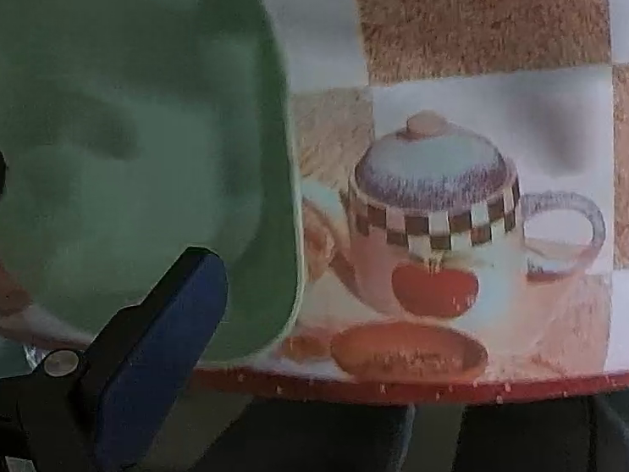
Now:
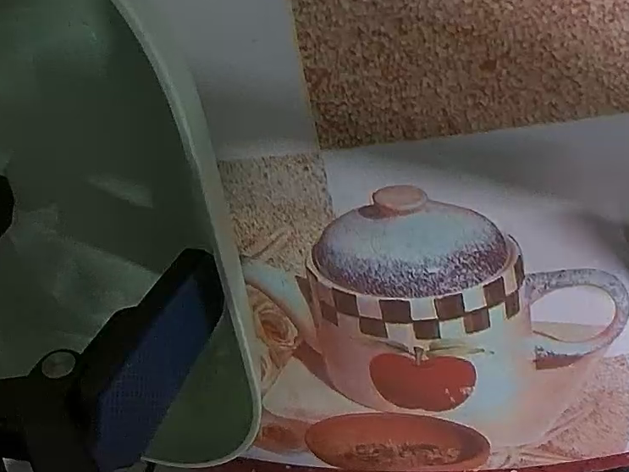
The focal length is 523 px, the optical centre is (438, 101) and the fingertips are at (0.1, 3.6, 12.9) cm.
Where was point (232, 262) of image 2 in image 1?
[296, 170]
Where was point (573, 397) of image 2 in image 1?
[559, 311]
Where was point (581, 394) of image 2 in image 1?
[565, 308]
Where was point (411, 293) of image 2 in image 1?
[430, 208]
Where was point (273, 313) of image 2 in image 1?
[317, 225]
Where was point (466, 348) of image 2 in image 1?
[472, 260]
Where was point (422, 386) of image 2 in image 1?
[433, 295]
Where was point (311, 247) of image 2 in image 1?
[355, 165]
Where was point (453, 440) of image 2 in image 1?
[457, 348]
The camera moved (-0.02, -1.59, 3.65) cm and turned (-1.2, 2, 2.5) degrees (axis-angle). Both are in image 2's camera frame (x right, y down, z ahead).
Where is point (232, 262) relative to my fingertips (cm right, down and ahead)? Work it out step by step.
Match in image 1: (296, 170)
Lens distortion: too large to triangulate
Estimated depth ≈ 9.9 cm
Right of the camera ≈ -4.3 cm
Down from the camera ≈ 3.3 cm
Offset = (right, down, depth) − fingertips = (-4.3, 3.3, 9.9) − (0.1, 3.6, 12.9) = (-4.4, -0.3, -3.0) cm
Would the fingertips close on that exact spot? maybe
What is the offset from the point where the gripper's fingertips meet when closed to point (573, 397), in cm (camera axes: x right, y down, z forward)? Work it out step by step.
Match in image 1: (559, 311)
Lens distortion: too large to triangulate
Estimated depth ≈ 11.8 cm
Right of the camera ≈ 3.5 cm
Down from the camera ≈ 7.8 cm
Offset = (right, down, depth) − fingertips = (3.5, 7.8, 11.8) − (0.1, 3.6, 12.9) = (3.4, 4.2, -1.1) cm
Would the fingertips close on that exact spot? no
